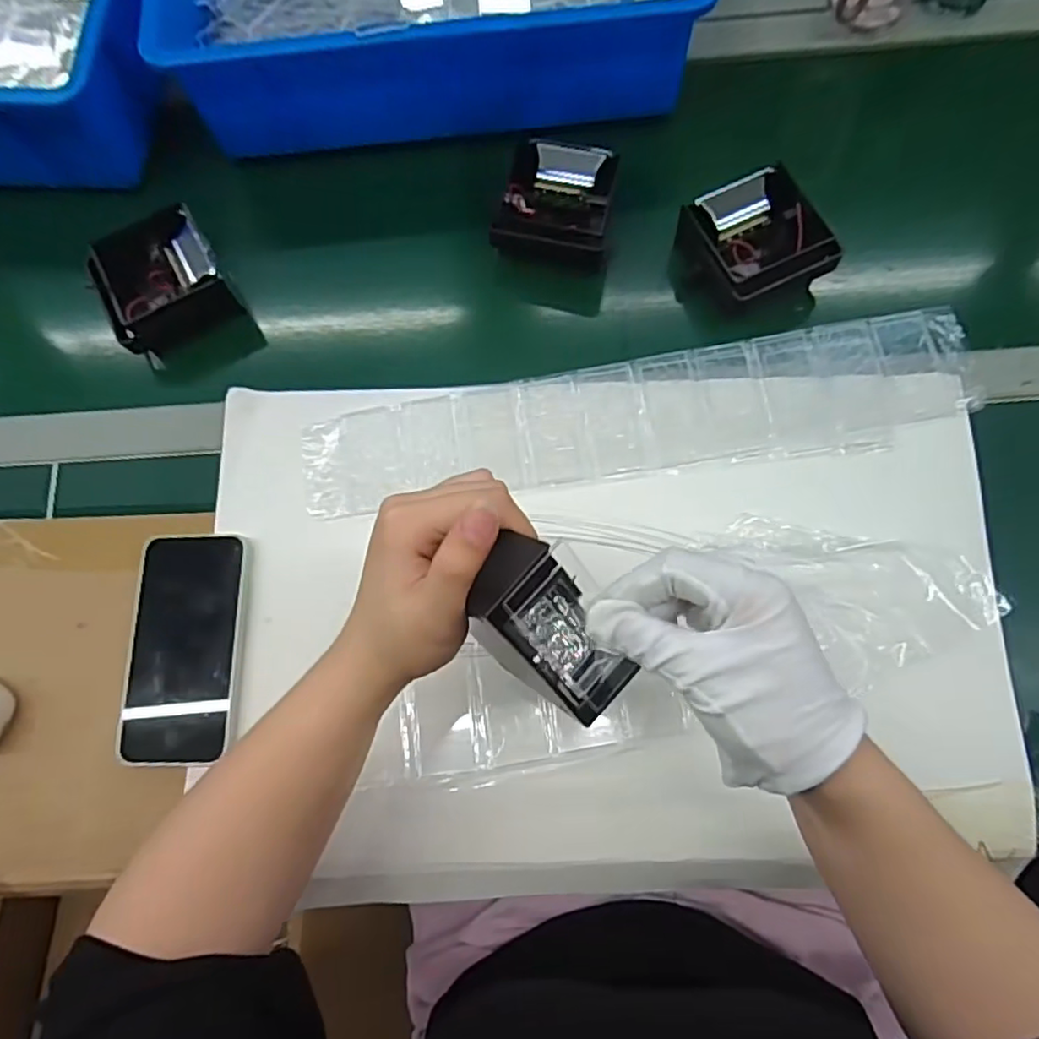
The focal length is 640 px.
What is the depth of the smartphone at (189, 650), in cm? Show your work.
Opposite edges: (190, 536), (173, 765)
Real size parallel to the image plane ≈ 15.6 cm
Size in the image = √((190 − 173)² + (765 − 536)²) = 230 px
Depth = focal length × real size / size in the image = 640 × 15.6 / 230 = 43.4 cm
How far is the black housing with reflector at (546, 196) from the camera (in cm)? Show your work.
Opposite edges: (573, 144), (549, 260)
Real size parallel to the image plane ≈ 9.3 cm
Size in the image = √((573 − 549)² + (260 − 144)²) = 118 px
Depth = focal length × real size / size in the image = 640 × 9.3 / 118 = 50.4 cm
